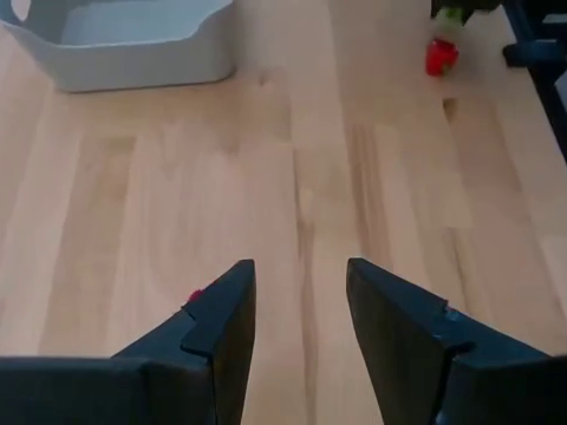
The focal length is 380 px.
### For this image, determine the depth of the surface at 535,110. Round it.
36 cm

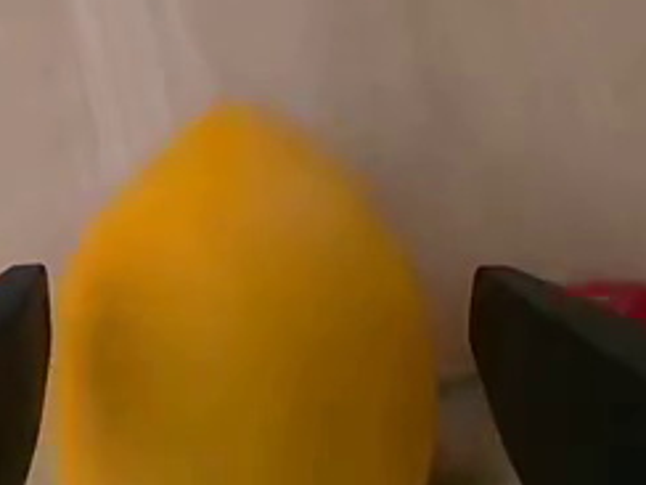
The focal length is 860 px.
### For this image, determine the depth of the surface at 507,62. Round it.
16 cm

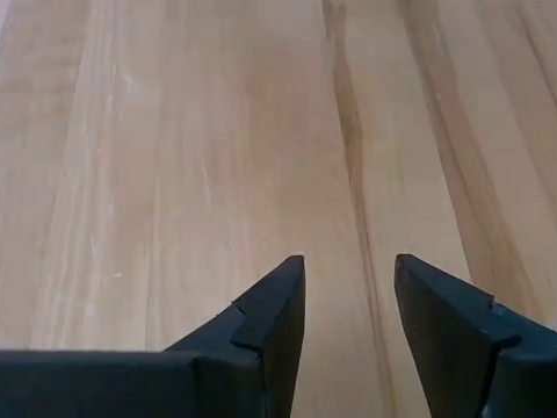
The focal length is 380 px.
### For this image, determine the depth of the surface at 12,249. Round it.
18 cm

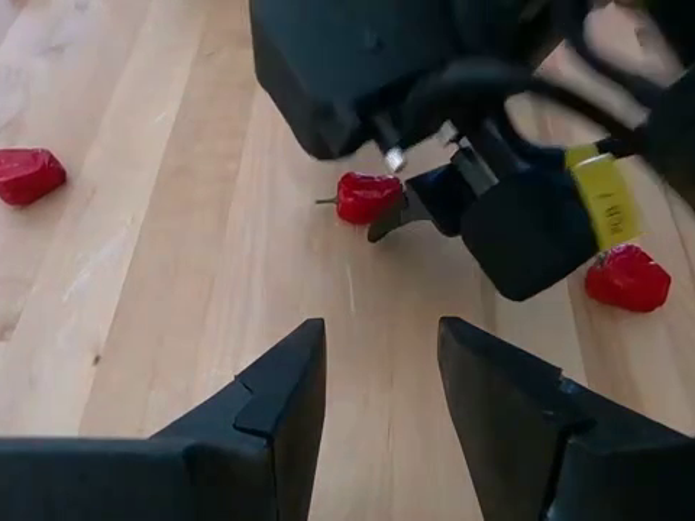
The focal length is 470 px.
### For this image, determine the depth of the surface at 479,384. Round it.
8 cm

